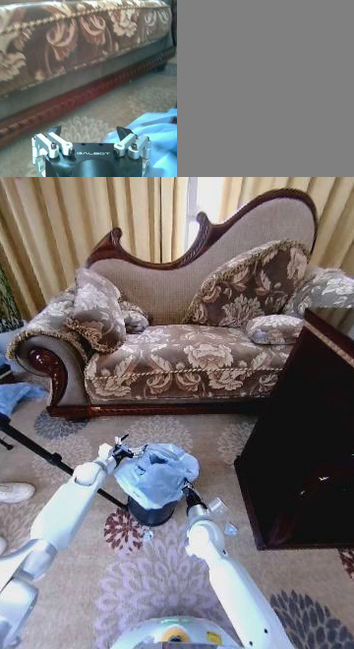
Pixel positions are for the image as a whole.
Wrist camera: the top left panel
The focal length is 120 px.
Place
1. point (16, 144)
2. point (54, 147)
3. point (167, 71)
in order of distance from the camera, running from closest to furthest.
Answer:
point (54, 147), point (16, 144), point (167, 71)

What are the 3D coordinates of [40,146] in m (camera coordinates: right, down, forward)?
(-0.060, 0.054, 0.146)

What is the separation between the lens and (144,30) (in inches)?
29.12

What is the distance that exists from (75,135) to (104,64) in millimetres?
351

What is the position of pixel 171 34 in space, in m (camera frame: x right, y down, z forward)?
(0.722, -0.354, 1.075)

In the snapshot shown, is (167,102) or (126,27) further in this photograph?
(167,102)

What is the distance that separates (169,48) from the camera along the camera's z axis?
3.751 feet

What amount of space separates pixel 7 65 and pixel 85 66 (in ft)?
1.006

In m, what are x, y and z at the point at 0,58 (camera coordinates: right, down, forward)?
(-0.275, -0.071, 0.360)

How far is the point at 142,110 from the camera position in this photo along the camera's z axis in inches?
29.59

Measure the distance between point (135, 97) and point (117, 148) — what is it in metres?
0.810

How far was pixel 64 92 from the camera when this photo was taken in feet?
2.007

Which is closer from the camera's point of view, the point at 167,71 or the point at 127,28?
the point at 127,28

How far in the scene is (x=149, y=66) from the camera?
1019 millimetres

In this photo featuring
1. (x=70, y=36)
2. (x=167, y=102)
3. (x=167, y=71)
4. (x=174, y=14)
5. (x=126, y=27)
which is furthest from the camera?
(x=167, y=71)

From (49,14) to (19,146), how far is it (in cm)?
48.2

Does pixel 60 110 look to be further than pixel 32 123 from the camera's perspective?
Yes

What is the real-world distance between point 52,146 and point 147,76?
1.163 meters

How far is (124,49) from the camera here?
0.661 meters

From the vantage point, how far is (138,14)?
27.56 inches

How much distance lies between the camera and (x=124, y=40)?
651 millimetres

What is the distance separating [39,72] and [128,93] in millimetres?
688

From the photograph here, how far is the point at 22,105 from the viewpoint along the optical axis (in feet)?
1.652
